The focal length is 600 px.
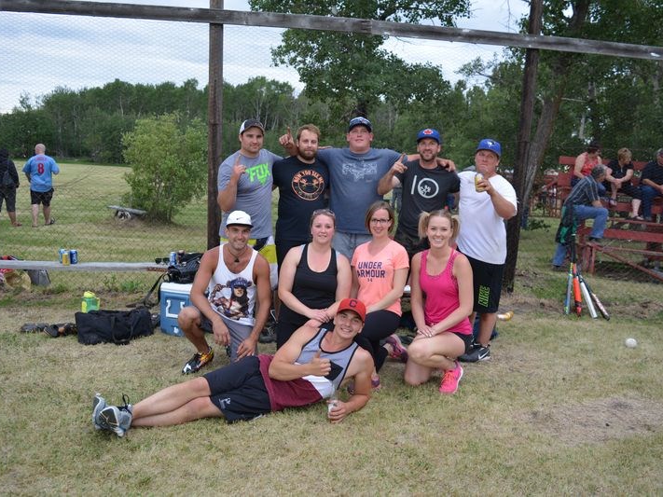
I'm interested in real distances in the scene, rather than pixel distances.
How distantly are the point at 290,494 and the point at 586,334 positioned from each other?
421 cm

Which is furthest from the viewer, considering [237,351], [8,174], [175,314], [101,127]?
[8,174]

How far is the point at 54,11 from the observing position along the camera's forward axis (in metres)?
5.90

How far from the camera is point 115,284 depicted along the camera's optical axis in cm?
732

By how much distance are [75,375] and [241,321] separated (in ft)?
4.41

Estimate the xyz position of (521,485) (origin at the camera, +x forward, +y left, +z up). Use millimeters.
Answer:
(3320, -1062, -1322)

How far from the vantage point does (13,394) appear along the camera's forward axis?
427cm

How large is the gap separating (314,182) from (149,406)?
2.44 metres

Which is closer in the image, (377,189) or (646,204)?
(377,189)

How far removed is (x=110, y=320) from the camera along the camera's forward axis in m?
5.58

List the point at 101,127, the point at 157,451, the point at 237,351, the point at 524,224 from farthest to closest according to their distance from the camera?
the point at 524,224 > the point at 101,127 > the point at 237,351 > the point at 157,451

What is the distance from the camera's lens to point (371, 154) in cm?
538

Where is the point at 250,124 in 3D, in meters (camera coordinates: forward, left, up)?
(5.27, 0.72, 1.10)

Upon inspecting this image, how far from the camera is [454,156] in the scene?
69.2ft

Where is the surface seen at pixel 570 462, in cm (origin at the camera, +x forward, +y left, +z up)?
(358, -144, -129)

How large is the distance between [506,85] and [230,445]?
14.9m

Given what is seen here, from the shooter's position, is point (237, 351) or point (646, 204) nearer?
point (237, 351)

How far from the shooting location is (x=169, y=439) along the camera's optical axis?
12.0 ft

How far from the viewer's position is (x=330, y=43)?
8.80m

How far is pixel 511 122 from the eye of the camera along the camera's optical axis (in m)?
14.0

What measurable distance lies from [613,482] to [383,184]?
2878mm

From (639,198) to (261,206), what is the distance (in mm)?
7119

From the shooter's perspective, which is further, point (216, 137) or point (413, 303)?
point (216, 137)
